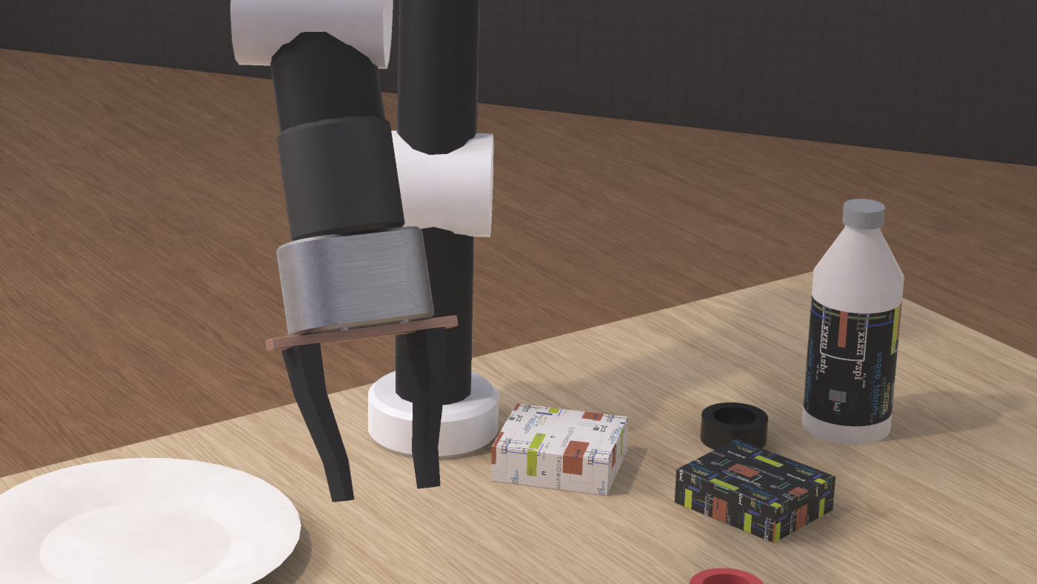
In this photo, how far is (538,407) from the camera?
171.9 centimetres

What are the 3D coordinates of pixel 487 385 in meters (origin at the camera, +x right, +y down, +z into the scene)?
(-0.023, 0.070, 1.737)

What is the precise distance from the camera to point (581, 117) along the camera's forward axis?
4.621m

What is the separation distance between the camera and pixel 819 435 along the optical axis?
174.7cm

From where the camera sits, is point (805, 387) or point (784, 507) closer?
point (784, 507)

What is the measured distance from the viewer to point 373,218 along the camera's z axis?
122.1 cm

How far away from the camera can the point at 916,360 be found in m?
1.890

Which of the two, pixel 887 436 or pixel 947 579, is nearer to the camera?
pixel 947 579

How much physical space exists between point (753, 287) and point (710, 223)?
204.5cm

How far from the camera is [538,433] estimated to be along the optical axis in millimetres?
1676

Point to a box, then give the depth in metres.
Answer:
(755,490), 1.604 metres

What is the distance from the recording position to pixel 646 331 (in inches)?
76.10

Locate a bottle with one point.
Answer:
(853, 332)

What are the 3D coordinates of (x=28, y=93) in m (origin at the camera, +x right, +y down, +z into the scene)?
(-0.982, -0.397, 4.679)

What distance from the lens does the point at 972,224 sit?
13.441 ft

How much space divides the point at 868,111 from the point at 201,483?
9.873ft

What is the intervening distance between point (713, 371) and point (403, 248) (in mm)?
670

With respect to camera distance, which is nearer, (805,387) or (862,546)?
(862,546)

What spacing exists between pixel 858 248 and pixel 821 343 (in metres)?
0.077
